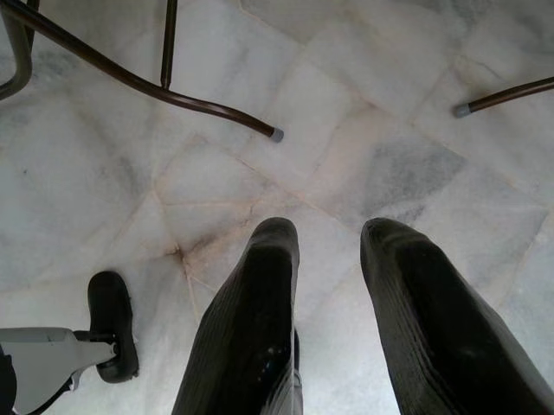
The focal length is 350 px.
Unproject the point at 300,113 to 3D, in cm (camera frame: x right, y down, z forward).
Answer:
(4.6, -18.8, 72.4)

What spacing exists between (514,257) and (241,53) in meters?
0.69

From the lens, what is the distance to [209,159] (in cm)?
70.5

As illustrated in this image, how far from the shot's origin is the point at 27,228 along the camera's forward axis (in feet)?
2.25

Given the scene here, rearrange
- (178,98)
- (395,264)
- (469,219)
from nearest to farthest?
(395,264) → (178,98) → (469,219)

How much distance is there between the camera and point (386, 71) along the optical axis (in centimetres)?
74.6

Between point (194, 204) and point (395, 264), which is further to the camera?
point (194, 204)

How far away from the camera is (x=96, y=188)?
0.70 meters

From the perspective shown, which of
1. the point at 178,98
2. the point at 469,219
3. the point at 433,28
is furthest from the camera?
the point at 433,28

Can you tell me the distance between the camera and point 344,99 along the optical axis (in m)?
0.73

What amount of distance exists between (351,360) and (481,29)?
766 millimetres

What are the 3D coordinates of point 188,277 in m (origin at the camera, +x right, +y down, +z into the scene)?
(-0.170, 0.139, 0.659)

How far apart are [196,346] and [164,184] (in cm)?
66.6

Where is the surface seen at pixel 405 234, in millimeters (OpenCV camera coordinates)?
(29, 7, 79)

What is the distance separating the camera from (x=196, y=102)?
0.60 metres

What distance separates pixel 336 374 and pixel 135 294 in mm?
397

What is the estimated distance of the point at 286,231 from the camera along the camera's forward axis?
0.09m

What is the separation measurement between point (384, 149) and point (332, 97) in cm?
15.4

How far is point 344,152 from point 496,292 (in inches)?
15.26

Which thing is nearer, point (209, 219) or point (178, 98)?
point (178, 98)

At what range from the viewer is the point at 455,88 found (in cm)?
73.7

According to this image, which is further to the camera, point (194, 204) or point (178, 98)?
point (194, 204)

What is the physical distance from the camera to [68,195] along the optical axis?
696mm
